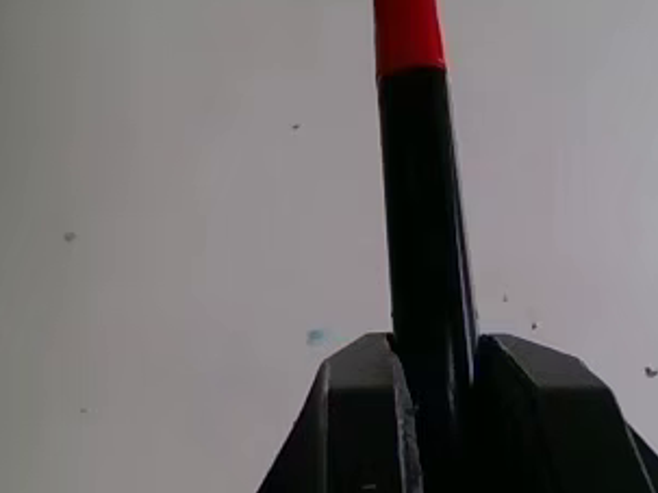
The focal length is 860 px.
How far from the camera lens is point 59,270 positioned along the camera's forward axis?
0.17 meters

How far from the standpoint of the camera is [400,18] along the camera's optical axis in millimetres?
111

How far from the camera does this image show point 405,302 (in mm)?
93

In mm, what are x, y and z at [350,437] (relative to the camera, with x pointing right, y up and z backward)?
(2, -15, -68)

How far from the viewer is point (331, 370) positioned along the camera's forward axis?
8.0 cm

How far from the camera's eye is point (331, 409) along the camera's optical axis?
0.07 metres

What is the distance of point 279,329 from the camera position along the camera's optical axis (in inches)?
6.73

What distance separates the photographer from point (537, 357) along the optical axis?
83 mm

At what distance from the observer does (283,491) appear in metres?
0.07

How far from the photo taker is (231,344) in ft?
0.55
